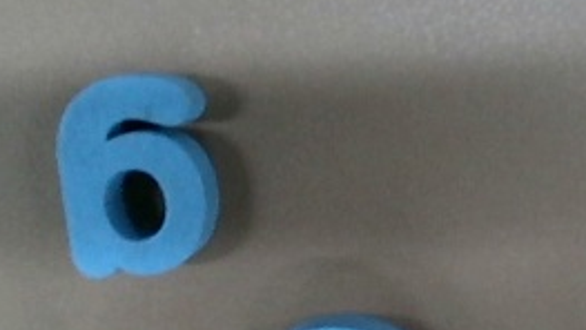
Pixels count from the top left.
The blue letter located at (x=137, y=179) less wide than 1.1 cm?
no
